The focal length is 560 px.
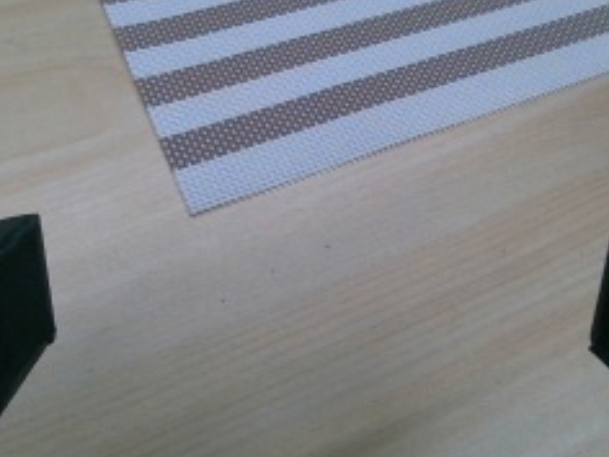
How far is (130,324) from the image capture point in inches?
5.25

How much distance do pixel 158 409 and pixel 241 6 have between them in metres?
0.13

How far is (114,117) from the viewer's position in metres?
0.16

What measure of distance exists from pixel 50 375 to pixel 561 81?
0.17 metres

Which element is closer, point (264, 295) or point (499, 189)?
point (264, 295)

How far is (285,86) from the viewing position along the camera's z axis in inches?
6.74

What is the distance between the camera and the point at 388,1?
19.4 centimetres

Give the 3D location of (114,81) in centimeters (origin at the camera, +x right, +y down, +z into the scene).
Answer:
(-5.8, -4.5, 16.5)

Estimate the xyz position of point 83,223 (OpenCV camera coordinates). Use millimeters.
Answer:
(-58, -1, 143)

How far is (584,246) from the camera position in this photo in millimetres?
159

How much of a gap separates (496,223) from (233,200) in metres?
0.07

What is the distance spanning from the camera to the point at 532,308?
0.15 m

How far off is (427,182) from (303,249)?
4.2 centimetres

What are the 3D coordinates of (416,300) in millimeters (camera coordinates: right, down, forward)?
(28, 18, 146)

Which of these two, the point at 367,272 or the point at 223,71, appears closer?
the point at 367,272

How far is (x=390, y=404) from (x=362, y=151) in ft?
0.23

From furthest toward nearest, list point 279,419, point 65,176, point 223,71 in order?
point 223,71
point 65,176
point 279,419

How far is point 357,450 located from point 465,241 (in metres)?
0.06

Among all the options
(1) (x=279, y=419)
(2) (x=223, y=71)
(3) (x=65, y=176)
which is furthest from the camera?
(2) (x=223, y=71)

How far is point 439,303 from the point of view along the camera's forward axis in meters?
0.15

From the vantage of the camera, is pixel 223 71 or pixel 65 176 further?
pixel 223 71

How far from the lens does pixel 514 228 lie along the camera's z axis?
0.16 meters

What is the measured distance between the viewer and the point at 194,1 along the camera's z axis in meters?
0.18
